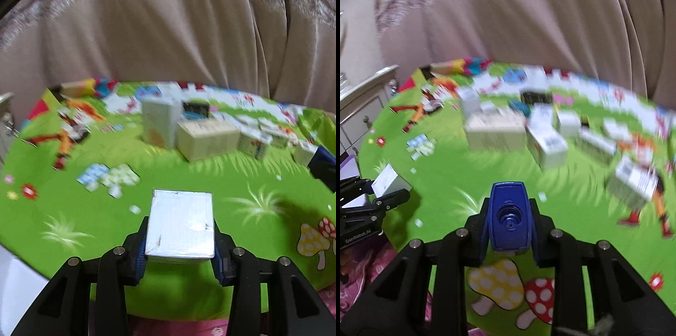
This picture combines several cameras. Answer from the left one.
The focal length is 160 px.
<question>How distant is the table @ column 206, row 180 from the surface at column 197, row 158?</question>
<answer>A straight line from the surface at column 197, row 158 to the table @ column 206, row 180 would be 4.7 cm long.</answer>
<question>What's the distance to the white box @ column 180, row 224 from the camera position?</question>
<answer>Relative to the camera, the white box @ column 180, row 224 sits at a depth of 9.2 cm.</answer>
<question>Quick one: the surface at column 281, row 227 or the table @ column 206, row 180, which is farther out from the camera?</question>
<answer>Depth comparison of the table @ column 206, row 180 and the surface at column 281, row 227: the farther is the table @ column 206, row 180.</answer>
